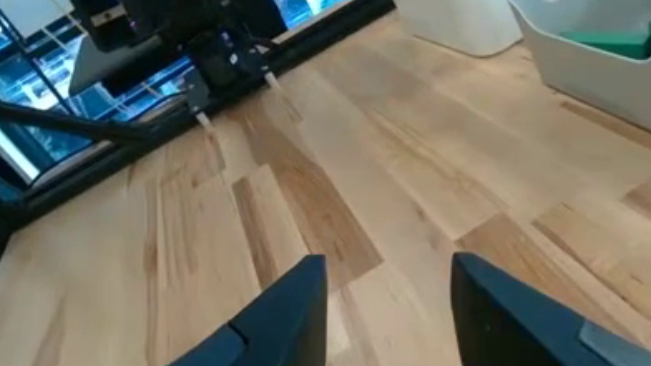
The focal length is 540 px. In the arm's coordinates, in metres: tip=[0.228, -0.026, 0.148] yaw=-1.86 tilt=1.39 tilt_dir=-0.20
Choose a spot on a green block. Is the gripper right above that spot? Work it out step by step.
Green block: pixel (623, 40)
Going straight down, the gripper lands: below the picture
Gap right in the picture ≈ 0.158 m
Gap up in the picture ≈ 0.313 m
Picture right, in the arm's axes = (cos(yaw), sin(yaw)) = (cos(-1.86), sin(-1.86)) = (-0.285, -0.958)
Picture up, in the arm's axes = (-sin(yaw), cos(yaw)) = (0.958, -0.285)
Move = gap right × picture right + gap up × picture up = 0.158 × (-0.285, -0.958) + 0.313 × (0.958, -0.285) = (0.255, -0.241) m
Goal = tip + move = (0.228, -0.026) + (0.255, -0.241) = (0.483, -0.267) m
Length of the move = √(0.255² + (-0.241)²) = 0.351 m
Lined up (within 0.02 m)? 0.351 ≥ 0.02, so no
